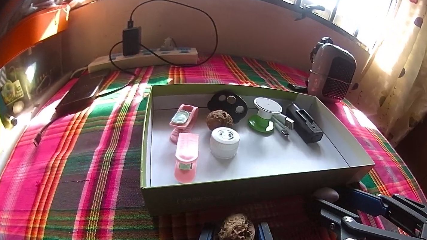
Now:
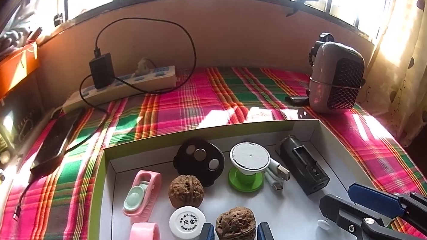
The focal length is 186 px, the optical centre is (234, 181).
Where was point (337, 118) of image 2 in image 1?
[329, 104]
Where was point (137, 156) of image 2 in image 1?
[176, 97]
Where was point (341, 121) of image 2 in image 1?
[333, 107]
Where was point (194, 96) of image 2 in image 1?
[213, 72]
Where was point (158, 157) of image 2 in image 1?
[194, 101]
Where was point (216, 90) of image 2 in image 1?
[231, 71]
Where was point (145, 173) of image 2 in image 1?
[187, 106]
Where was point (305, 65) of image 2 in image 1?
[306, 62]
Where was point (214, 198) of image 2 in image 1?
[238, 132]
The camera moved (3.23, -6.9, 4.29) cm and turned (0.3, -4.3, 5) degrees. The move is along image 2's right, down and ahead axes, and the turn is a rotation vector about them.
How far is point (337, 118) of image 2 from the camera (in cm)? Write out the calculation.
Same point in image 1: (329, 104)
Lens distortion: too large to triangulate
Estimated depth ≈ 28.7 cm
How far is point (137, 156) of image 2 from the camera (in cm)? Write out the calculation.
Same point in image 1: (176, 97)
Lens distortion: too large to triangulate
Estimated depth ≈ 16.0 cm
